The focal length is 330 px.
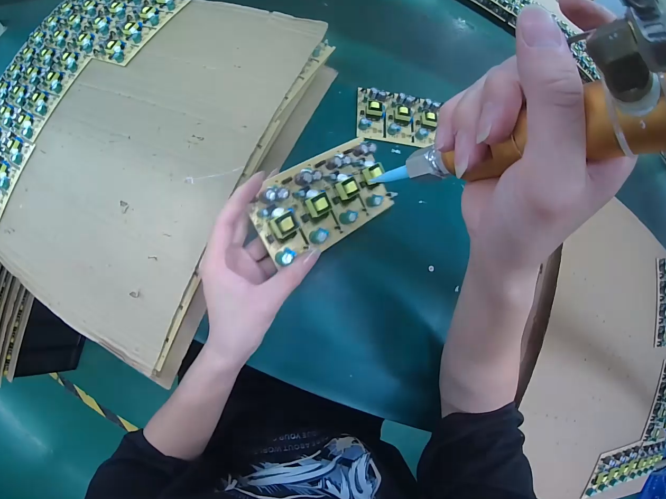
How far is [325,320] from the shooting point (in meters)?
0.31

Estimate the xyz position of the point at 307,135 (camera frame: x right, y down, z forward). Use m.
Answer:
(-0.027, -0.128, 0.351)

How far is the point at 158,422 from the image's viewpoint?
0.26 metres

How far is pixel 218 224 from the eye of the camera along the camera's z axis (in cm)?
22.8

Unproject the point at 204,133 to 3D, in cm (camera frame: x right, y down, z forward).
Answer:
(-12.3, -11.3, 28.5)

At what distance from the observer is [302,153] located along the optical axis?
1.132 feet

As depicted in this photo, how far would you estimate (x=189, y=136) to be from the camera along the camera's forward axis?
28.2 centimetres

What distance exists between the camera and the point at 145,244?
26.0cm

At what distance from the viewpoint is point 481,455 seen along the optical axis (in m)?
0.21

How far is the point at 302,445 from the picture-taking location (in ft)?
1.24

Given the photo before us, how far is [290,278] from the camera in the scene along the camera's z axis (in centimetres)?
24.3

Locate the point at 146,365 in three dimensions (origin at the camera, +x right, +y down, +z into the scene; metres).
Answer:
(-0.163, 0.104, 0.241)
